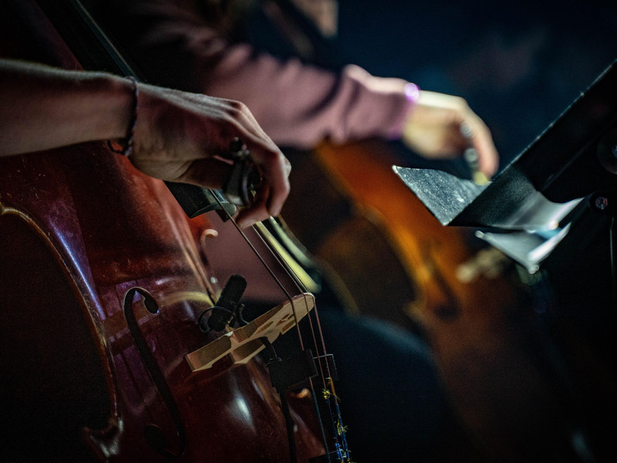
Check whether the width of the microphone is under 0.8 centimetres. nope
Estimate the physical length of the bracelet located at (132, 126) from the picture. around 5.8 centimetres
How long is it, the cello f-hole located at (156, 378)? around 13.5 centimetres
